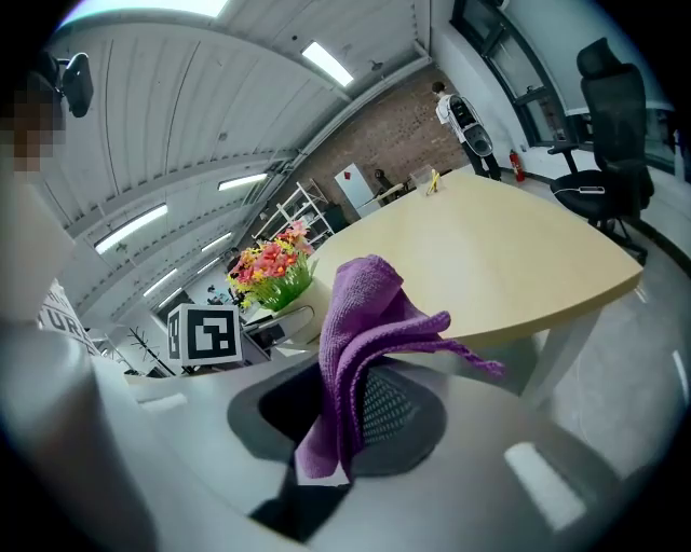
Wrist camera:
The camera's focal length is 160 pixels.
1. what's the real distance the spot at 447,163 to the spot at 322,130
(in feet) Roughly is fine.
9 ft
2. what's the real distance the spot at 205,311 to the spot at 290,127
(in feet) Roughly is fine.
14 ft
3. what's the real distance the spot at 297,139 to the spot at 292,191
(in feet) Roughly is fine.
5 ft
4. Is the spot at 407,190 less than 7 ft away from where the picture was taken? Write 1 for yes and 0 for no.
0
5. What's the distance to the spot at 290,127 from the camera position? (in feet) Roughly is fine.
9 ft
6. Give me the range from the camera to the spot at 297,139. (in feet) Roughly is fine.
11 ft
